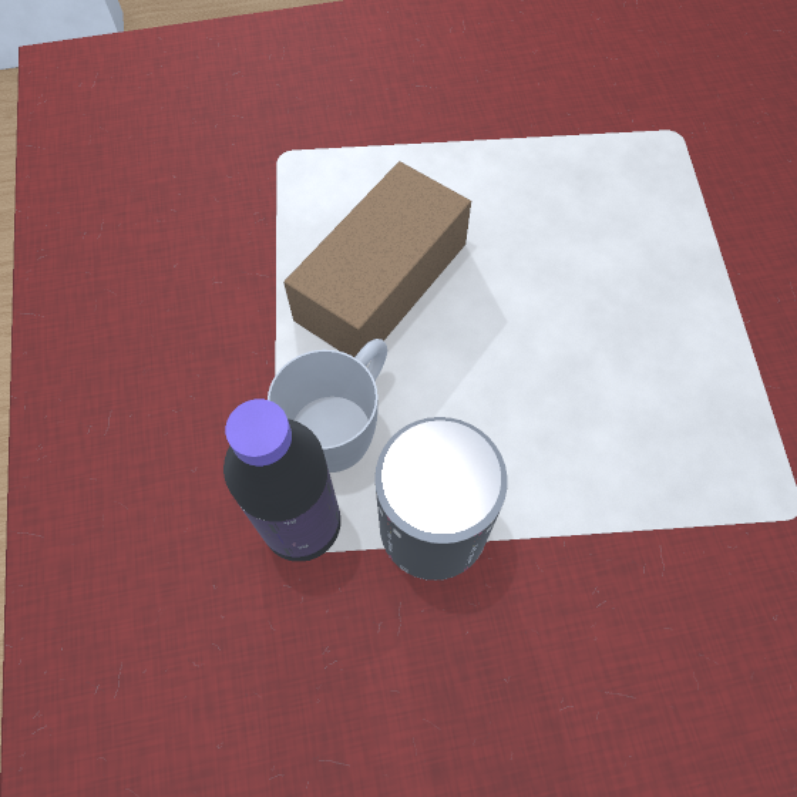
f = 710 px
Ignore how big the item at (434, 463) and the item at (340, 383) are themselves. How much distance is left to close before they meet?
2.8 cm.
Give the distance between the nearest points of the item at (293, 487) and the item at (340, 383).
0.4 cm.
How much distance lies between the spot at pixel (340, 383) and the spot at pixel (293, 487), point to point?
15.7 cm.
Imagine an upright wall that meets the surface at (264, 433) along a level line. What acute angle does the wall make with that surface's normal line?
0°.
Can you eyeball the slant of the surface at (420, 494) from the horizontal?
0°.
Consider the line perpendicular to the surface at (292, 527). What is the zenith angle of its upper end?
90°.
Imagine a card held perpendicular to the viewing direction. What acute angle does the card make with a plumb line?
65°.
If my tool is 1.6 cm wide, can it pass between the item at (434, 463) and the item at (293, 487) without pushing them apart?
Yes.
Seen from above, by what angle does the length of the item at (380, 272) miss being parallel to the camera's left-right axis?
54°.
